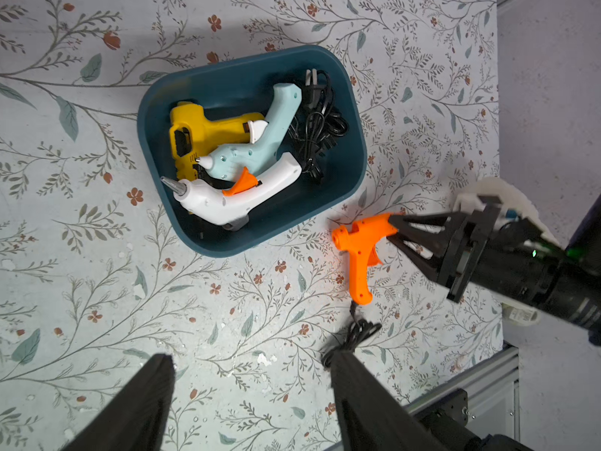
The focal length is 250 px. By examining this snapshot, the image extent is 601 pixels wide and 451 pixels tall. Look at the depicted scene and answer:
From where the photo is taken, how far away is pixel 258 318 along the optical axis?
32.5cm

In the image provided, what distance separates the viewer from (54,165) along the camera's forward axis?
20.5 centimetres

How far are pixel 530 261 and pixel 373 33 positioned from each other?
1.126 feet

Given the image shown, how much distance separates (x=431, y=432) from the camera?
1.682 feet

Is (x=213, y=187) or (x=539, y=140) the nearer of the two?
(x=213, y=187)

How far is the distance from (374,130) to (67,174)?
401 mm

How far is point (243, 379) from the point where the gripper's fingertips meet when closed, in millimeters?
267

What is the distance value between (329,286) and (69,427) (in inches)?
13.15

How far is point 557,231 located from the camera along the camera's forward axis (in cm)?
62.7

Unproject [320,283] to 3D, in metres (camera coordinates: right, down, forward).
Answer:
(0.024, 0.078, 0.372)

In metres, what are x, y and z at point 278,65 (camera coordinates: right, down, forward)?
(-0.026, -0.161, 0.269)

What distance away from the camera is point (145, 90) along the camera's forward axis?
0.243 meters

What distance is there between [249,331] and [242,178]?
7.33 inches

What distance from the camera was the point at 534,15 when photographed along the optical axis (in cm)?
60.4

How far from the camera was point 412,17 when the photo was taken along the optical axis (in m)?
0.441

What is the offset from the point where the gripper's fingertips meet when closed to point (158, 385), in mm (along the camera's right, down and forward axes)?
(-29, -2, -20)

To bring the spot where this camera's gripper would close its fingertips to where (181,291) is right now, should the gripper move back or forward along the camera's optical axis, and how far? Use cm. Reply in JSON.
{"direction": "forward", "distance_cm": 17.7}

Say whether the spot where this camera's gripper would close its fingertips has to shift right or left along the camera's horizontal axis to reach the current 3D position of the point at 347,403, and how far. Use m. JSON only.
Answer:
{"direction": "right", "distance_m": 0.031}

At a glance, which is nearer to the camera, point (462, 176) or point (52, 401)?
point (52, 401)

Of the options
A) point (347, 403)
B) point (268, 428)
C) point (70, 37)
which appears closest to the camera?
point (347, 403)

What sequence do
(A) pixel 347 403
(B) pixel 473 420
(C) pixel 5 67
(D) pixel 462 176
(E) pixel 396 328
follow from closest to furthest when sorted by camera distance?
(A) pixel 347 403 < (C) pixel 5 67 < (E) pixel 396 328 < (D) pixel 462 176 < (B) pixel 473 420

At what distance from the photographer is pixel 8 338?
0.628 ft

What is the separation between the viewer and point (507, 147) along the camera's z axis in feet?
2.150

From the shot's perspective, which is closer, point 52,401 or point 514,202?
point 52,401

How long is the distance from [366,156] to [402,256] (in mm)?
207

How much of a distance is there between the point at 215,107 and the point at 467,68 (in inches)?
19.35

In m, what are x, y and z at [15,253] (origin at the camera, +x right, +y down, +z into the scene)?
(-0.263, 0.024, 0.192)
